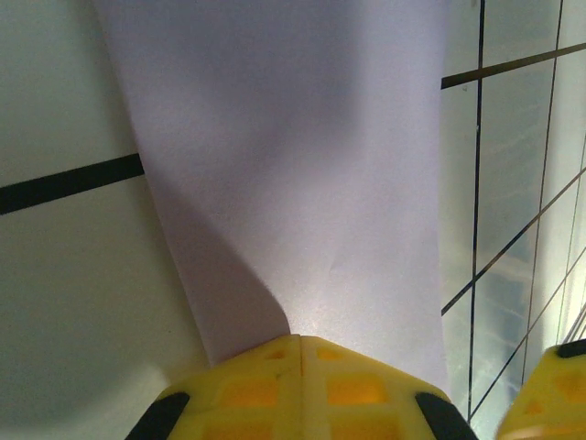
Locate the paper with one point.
(302, 164)

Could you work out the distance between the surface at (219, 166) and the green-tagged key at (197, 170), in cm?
Not in the image

